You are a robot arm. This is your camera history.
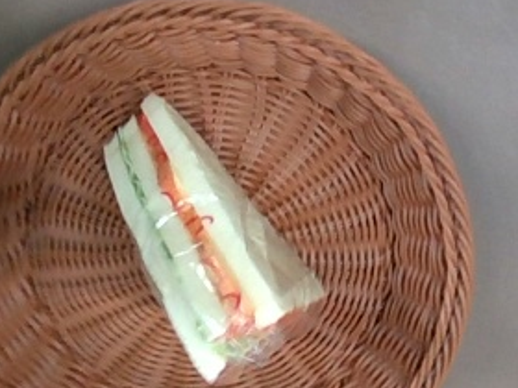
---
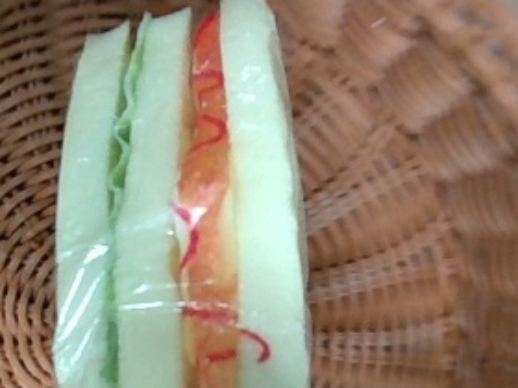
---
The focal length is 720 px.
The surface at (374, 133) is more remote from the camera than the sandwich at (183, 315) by ninety-nine millimetres.
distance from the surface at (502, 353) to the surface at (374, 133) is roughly seventy-eight millimetres
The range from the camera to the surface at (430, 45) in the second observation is one hundred eighty-one millimetres.
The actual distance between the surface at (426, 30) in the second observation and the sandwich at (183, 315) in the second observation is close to one hundred millimetres.
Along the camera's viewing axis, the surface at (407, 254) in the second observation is two hundred twenty-six millimetres out.
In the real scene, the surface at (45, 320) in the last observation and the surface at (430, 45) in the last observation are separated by one hundred fifty-two millimetres, point to point.
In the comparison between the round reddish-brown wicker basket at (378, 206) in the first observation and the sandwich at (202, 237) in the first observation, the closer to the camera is the sandwich.
